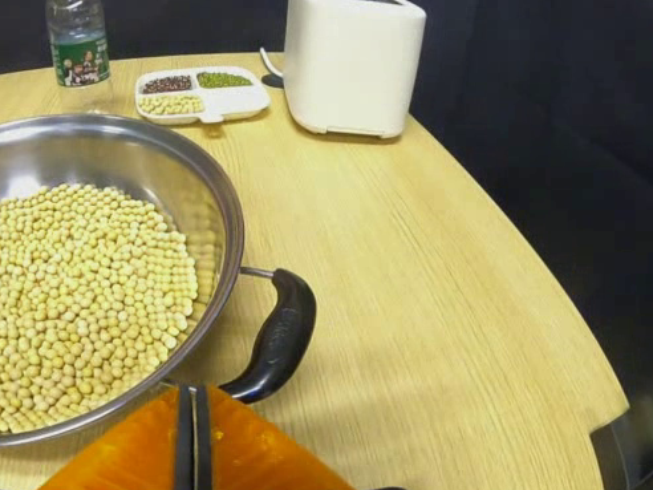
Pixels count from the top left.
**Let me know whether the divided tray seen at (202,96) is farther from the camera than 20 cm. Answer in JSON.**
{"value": true}

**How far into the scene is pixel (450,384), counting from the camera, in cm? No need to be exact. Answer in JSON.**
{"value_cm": 23}

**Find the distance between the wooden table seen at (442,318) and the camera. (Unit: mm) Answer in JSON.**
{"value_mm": 269}

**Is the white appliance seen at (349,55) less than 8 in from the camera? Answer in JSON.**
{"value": false}

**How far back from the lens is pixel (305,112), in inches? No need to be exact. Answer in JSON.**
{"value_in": 16}

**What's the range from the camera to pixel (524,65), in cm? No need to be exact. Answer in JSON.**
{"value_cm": 67}

